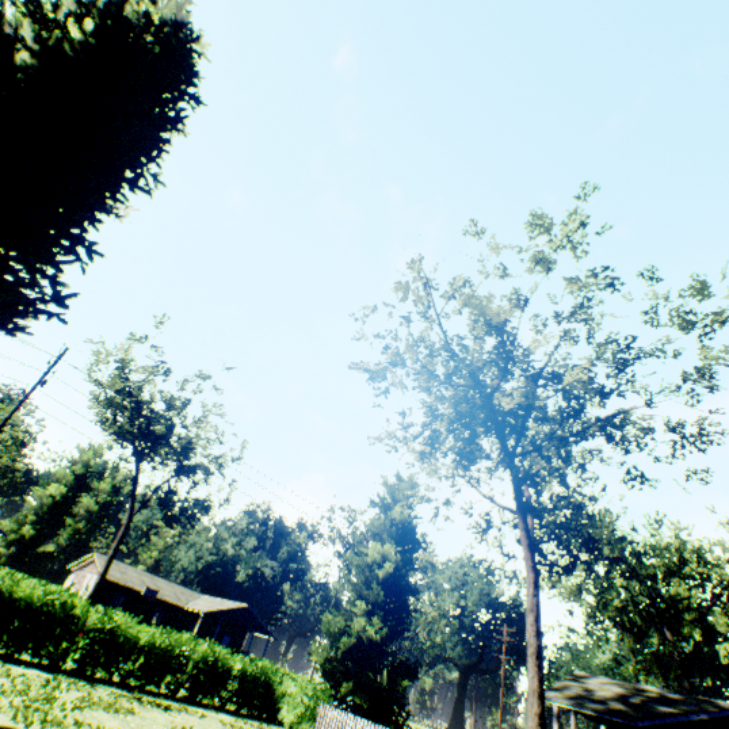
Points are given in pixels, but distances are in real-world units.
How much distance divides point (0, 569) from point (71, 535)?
37.0 meters

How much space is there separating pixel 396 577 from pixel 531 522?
11.1 meters

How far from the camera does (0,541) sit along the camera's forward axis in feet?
214

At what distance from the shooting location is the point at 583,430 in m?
19.2

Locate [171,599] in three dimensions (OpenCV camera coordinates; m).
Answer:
(-22.18, 27.06, 48.63)

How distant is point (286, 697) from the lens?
20799mm

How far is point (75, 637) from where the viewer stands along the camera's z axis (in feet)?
52.3

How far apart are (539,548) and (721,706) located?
11874 mm

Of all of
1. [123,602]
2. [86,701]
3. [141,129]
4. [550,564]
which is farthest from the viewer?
[123,602]

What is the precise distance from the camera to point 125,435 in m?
38.4

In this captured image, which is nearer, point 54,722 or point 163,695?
point 54,722

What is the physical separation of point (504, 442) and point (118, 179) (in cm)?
1871

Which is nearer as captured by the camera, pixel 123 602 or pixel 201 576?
pixel 123 602

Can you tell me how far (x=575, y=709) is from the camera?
69.2 feet

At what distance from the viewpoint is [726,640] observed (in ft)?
118

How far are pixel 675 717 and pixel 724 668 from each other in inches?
945

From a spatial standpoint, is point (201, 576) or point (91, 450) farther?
point (91, 450)

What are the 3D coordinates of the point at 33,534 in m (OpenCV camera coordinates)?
(-51.47, 26.52, 65.54)

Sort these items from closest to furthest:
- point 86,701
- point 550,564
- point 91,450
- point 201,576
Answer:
point 86,701 < point 550,564 < point 201,576 < point 91,450

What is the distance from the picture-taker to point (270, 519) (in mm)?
74456

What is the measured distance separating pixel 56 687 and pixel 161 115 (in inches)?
690

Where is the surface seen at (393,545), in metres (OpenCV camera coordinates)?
(1.87, 11.81, 27.96)

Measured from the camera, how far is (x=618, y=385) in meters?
19.7
